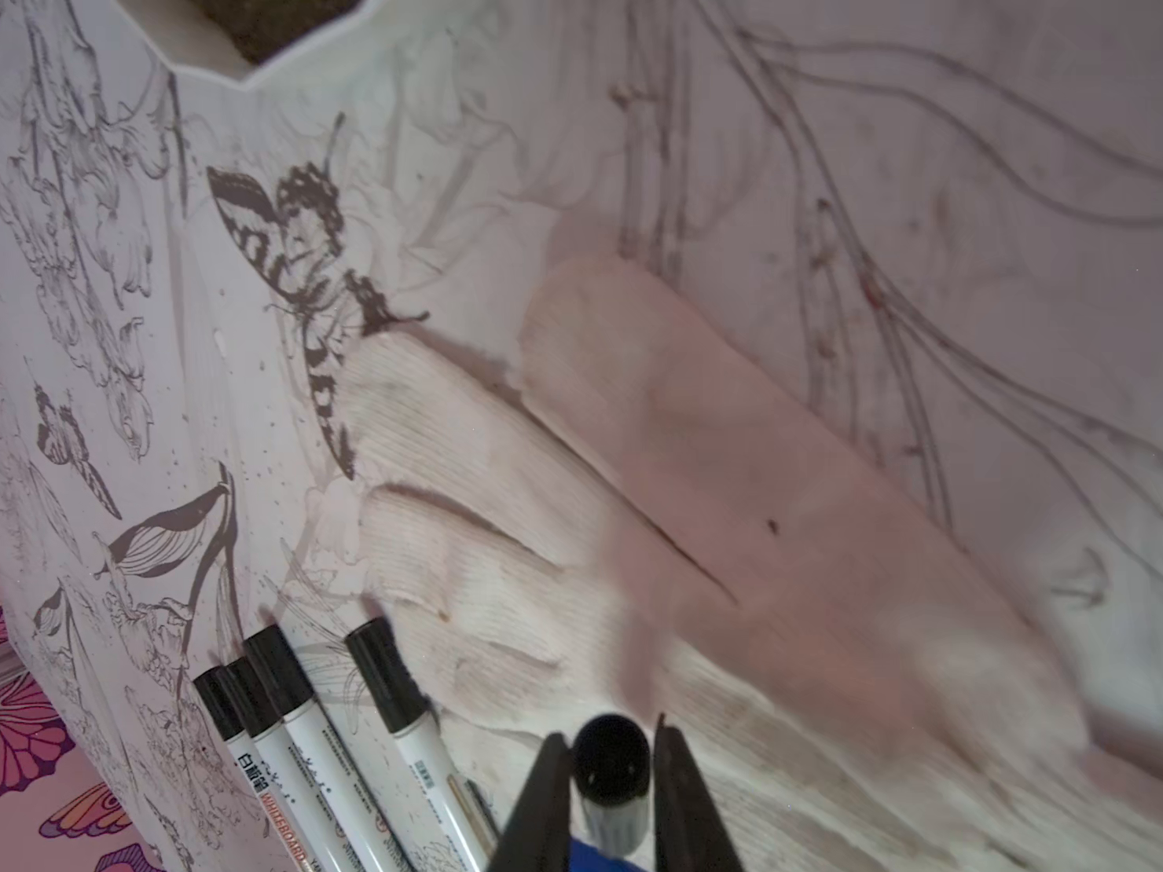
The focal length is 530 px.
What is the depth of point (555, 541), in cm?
12.3
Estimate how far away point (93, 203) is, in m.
0.19
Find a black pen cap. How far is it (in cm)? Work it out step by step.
Position in the image: (211, 682)
Opposite edges: (206, 670), (237, 735)
Apparent size = sqrt((237 - 206)^2 + (735 - 670)^2) = 72 px
True size ≈ 3.5 cm
Distance from the camera = focal length * true size / apparent size = 530 * 3.5 / 72 = 25.8 cm
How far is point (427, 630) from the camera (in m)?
0.16
